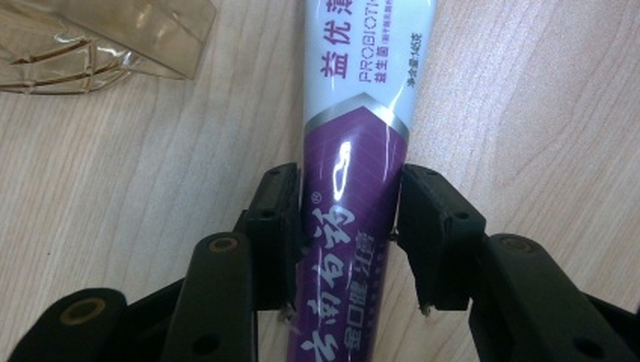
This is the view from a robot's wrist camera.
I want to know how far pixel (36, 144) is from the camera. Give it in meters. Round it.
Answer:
0.12 meters.
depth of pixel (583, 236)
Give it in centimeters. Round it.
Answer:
12 centimeters.
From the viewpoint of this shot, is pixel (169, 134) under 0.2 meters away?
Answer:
Yes.
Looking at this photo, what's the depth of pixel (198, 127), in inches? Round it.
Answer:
5 inches.
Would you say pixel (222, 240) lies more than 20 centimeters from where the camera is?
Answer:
No.
